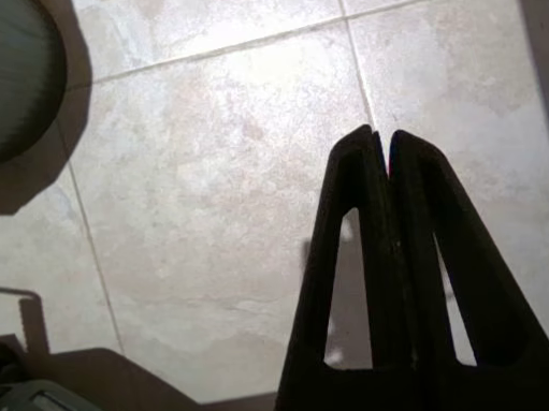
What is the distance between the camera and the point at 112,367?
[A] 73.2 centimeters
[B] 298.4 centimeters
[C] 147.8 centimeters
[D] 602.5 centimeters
[A] 73.2 centimeters
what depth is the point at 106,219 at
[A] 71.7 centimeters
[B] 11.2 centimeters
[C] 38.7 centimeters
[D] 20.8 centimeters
[A] 71.7 centimeters
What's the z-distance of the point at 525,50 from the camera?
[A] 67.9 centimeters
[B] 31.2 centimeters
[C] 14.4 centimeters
[A] 67.9 centimeters
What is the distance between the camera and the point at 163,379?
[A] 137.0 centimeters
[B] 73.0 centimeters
[B] 73.0 centimeters
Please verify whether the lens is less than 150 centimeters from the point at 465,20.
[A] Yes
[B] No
[A] Yes
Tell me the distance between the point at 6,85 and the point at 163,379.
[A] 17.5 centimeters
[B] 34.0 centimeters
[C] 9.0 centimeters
[B] 34.0 centimeters
